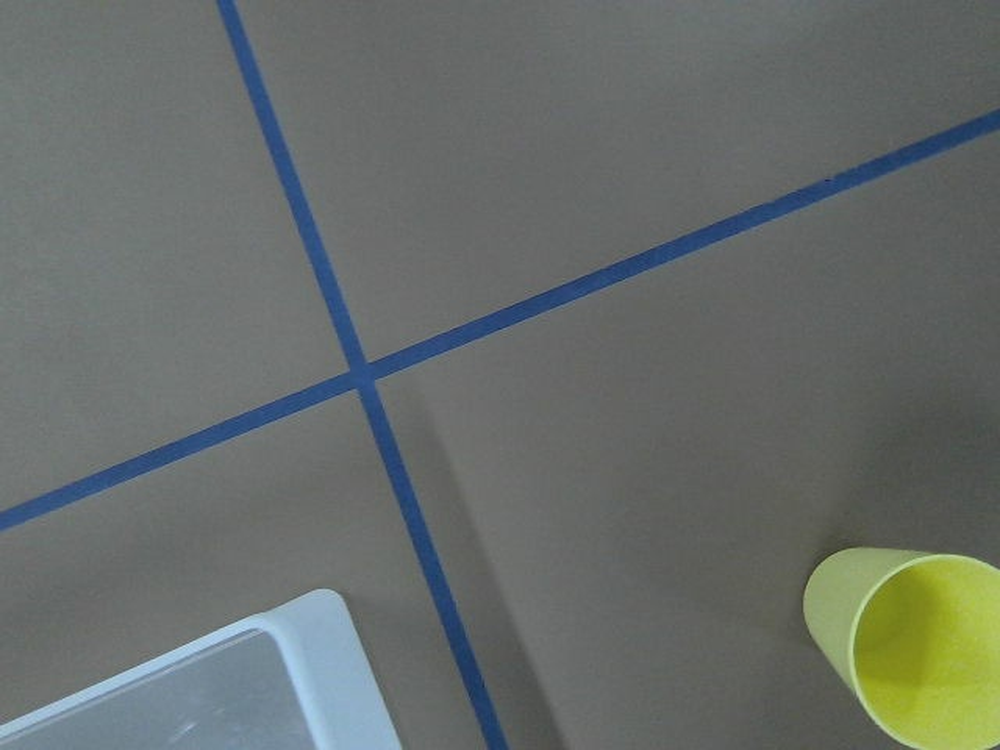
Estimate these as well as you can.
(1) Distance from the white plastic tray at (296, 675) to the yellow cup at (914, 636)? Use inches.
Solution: 11.5 inches.
